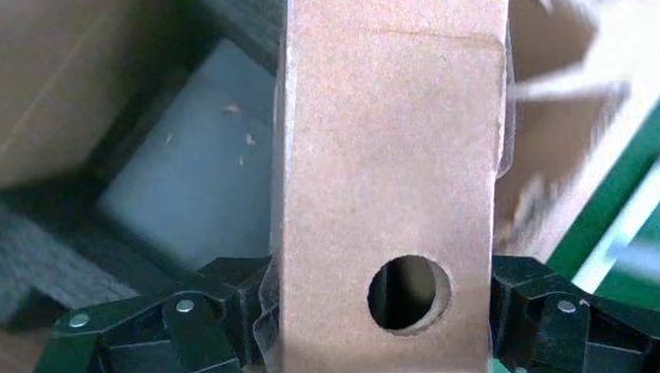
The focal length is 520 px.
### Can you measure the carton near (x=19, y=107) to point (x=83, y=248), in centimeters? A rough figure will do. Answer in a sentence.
I get 12 centimeters.

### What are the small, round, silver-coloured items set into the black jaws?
They appear to be metal screws or similar fasteners.

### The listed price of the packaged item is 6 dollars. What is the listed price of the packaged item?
The listed price of the packaged item is 6 dollars.

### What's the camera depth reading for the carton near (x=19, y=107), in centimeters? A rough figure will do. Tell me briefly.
39 centimeters.

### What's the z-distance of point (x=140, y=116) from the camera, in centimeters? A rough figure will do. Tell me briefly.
Approximately 50 centimeters.

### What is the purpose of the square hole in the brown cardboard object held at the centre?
The hole in the cardboard object is round rather than square, and its purpose is not evident from the photo.

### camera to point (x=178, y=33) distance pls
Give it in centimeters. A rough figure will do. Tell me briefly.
50 centimeters, roughly.

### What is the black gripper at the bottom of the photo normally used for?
It is normally used for grasping and holding objects.

